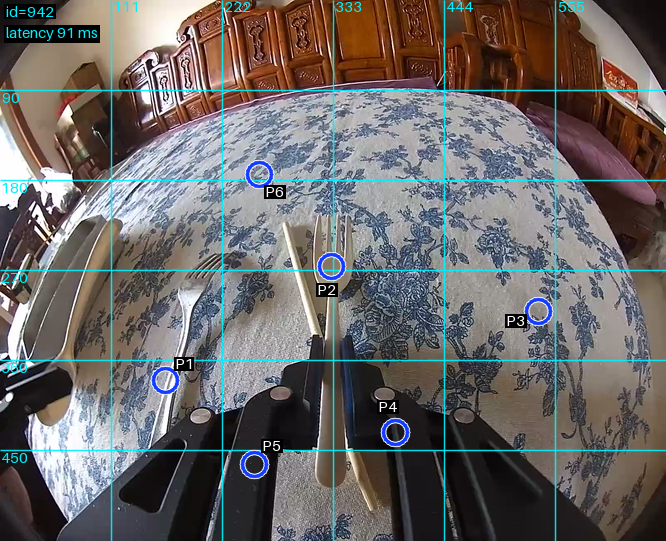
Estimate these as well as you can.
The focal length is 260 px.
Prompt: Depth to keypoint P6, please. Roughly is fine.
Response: about 257 millimeters

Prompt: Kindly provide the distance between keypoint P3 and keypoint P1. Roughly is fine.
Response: about 247 millimeters

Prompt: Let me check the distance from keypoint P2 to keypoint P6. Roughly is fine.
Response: about 169 millimeters

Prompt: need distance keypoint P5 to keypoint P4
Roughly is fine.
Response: about 39 millimeters

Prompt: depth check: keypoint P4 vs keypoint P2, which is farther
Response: keypoint P2

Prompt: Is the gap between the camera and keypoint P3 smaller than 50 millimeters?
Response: no

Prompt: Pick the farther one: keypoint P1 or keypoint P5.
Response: keypoint P1

